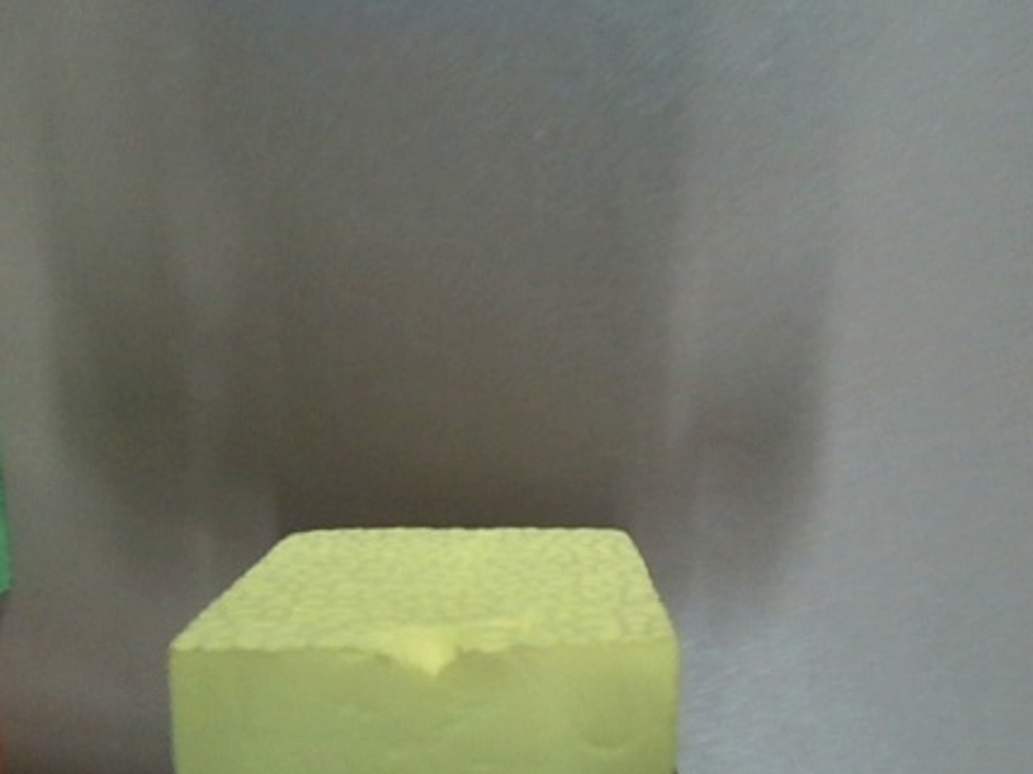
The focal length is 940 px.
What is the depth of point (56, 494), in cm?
19.0
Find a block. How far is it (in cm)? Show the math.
Location: (424, 714)
Edge pixels: (177, 766), (673, 766)
Apparent size = 673 - 177 = 496 px
True size ≈ 5.6 cm
Depth = focal length · true size / apparent size = 940 · 5.6 / 496 = 10.6 cm
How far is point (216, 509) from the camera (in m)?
0.19
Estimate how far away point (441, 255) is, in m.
0.17
